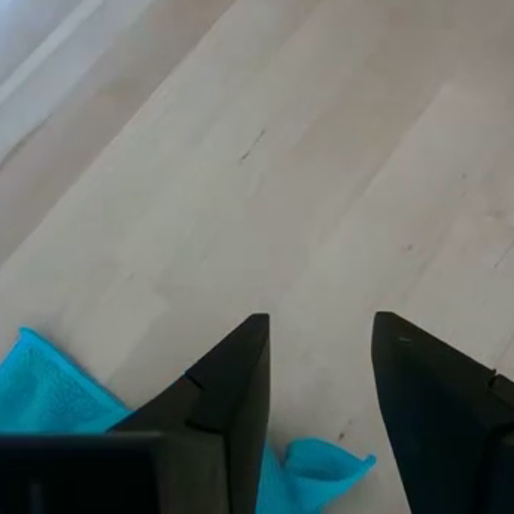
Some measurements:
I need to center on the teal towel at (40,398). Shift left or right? Left
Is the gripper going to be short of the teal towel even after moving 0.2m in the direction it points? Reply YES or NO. NO
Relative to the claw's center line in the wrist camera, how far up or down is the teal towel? 0.094m down
